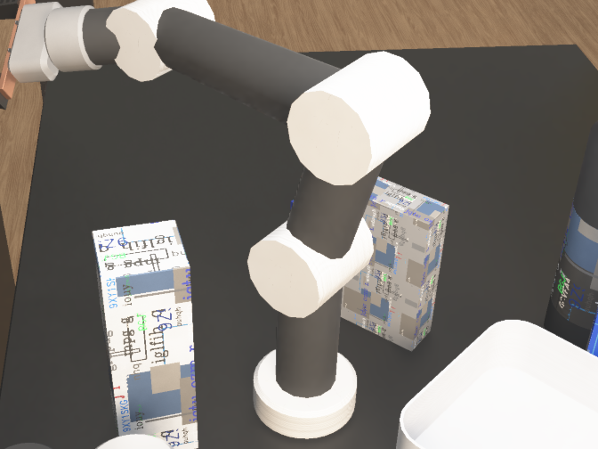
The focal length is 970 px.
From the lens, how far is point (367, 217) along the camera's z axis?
915mm

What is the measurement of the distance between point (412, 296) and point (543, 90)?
2.041 ft

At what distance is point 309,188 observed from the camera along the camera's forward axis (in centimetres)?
73.0

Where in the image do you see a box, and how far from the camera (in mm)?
(148,330), 764 mm

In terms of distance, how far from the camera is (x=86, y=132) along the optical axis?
50.77 inches

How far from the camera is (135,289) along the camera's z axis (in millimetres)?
737

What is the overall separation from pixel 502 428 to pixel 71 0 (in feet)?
6.237

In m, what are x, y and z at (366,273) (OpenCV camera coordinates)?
(0.066, 0.048, 0.952)

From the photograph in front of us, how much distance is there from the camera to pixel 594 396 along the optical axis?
2.942ft

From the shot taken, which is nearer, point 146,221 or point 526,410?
point 526,410

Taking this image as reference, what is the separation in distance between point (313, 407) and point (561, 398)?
0.805 feet

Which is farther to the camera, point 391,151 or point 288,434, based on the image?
point 288,434

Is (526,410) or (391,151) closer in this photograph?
(391,151)

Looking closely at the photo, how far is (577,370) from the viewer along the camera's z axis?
897 mm

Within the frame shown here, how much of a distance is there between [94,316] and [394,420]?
0.328m

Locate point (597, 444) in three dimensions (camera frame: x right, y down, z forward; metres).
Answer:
(0.272, 0.201, 0.872)

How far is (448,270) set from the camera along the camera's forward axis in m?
1.076

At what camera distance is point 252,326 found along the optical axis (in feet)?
3.253
